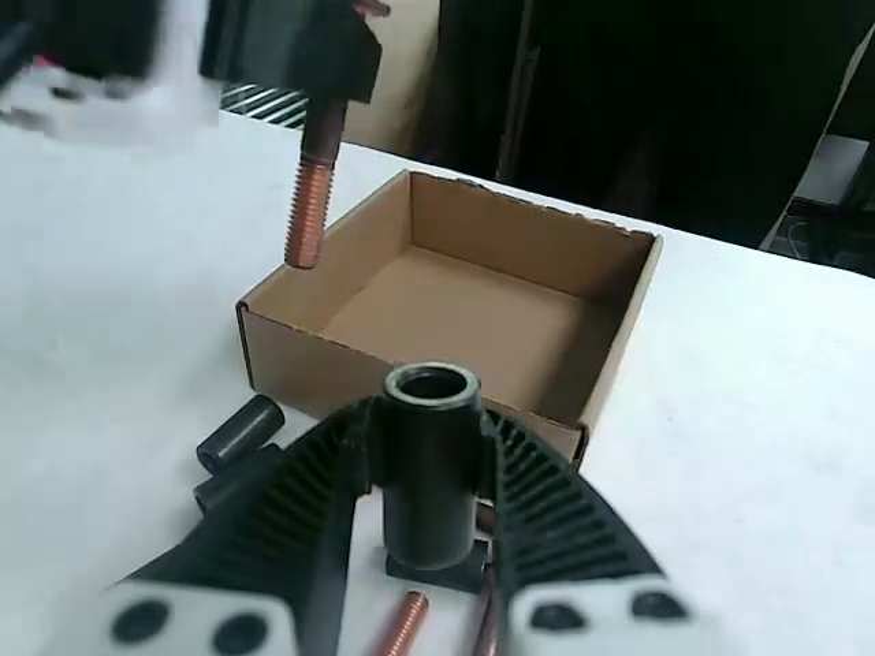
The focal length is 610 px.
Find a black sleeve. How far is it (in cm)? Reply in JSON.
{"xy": [431, 470], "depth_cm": 12.0}
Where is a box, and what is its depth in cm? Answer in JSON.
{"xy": [470, 306], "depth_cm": 35.2}
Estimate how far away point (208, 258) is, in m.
0.37
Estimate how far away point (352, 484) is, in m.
0.11
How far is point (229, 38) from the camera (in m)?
0.10
